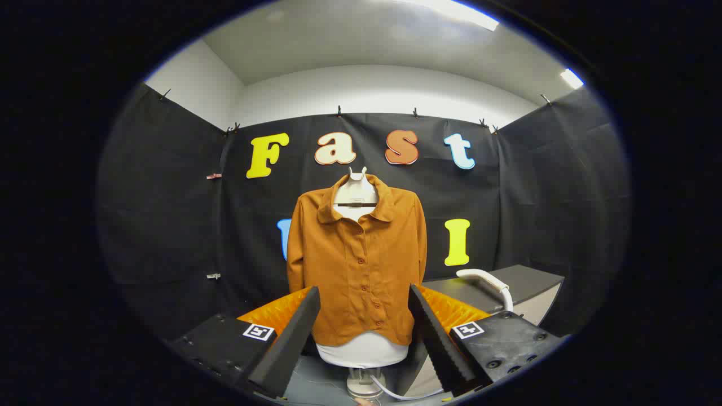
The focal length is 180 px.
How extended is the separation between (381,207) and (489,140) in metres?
1.154

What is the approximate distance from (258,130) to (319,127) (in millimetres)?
427

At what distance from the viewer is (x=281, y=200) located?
0.922m

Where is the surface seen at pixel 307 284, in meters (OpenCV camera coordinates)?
(-0.169, 0.249, 0.488)

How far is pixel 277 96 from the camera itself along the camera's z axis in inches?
41.65

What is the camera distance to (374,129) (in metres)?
1.019

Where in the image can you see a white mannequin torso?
(363, 349)

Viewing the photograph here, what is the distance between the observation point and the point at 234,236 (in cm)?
87.2

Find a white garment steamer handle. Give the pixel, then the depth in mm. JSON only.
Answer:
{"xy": [489, 282], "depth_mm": 433}

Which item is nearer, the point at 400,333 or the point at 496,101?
the point at 400,333

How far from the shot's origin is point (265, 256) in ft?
2.897

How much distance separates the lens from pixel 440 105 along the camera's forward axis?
3.627 feet

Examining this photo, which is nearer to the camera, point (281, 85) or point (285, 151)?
point (285, 151)

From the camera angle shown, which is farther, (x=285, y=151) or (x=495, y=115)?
(x=495, y=115)

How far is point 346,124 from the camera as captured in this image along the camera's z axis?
1.007m

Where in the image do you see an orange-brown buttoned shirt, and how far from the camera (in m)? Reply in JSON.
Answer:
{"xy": [361, 265], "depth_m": 0.507}

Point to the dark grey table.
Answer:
[530,285]

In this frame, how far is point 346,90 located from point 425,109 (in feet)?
1.980

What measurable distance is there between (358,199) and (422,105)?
3.571ft

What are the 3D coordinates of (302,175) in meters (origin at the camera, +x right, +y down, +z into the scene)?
(-0.340, -0.223, 0.945)

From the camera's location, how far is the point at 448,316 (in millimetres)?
88

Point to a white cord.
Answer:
(407,398)
